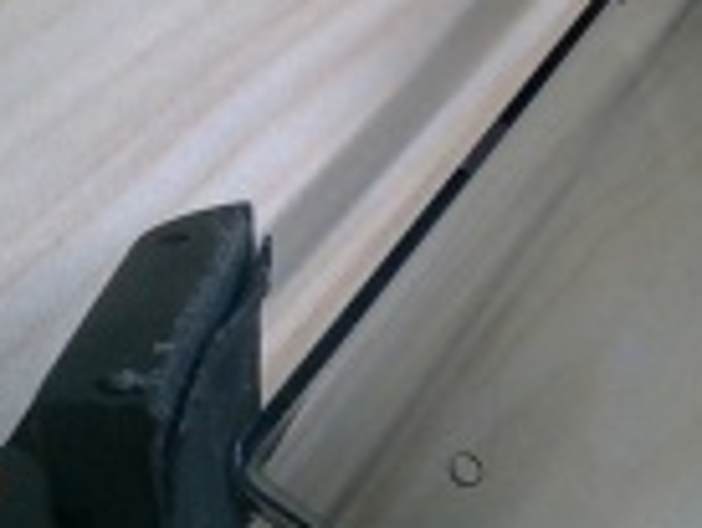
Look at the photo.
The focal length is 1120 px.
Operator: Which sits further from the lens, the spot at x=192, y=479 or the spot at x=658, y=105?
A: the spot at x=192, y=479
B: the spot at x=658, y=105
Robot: B
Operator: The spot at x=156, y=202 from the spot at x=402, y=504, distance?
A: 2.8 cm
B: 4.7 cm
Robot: B
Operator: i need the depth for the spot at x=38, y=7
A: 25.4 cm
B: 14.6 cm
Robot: B
